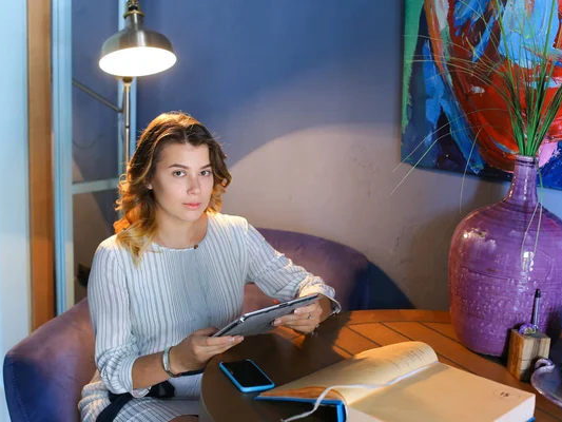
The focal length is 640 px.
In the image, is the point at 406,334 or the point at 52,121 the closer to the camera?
the point at 406,334

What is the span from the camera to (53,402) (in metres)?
1.33

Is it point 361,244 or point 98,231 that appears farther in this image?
point 98,231

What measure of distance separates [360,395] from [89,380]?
0.76 m

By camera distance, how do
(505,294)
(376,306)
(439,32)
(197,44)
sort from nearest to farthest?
(505,294) < (439,32) < (376,306) < (197,44)

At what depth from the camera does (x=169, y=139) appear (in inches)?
56.3

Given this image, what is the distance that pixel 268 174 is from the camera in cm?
222

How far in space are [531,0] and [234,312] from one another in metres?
0.97

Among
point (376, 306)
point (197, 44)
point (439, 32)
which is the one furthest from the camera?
point (197, 44)

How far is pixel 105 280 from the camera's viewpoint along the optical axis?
4.46 ft

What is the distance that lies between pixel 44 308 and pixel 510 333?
1724mm

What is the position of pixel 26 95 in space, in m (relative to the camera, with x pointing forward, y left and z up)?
(2.17, 0.86, 0.39)

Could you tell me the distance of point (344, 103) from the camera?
1.95m

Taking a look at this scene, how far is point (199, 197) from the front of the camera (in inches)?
56.0

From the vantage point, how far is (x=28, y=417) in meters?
1.27

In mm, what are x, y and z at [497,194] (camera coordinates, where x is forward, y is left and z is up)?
(1544, -518, 39)

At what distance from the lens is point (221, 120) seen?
236 cm

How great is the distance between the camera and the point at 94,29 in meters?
2.42

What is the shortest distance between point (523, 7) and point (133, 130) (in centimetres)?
172

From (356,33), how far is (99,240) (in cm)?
135

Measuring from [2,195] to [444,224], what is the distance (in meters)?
1.45

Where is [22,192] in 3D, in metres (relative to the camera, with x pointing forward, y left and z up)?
(2.22, 0.89, 0.06)

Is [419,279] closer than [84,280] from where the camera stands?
Yes
